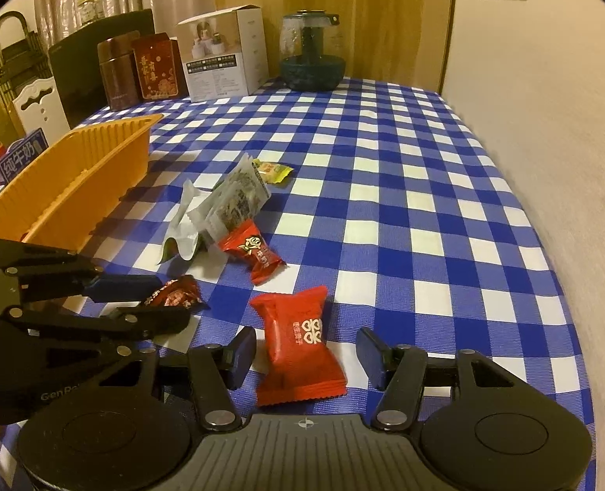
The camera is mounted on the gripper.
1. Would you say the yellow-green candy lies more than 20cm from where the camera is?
yes
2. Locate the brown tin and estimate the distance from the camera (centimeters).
(x=118, y=71), 49cm
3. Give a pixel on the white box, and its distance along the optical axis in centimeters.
(x=222, y=59), 46cm
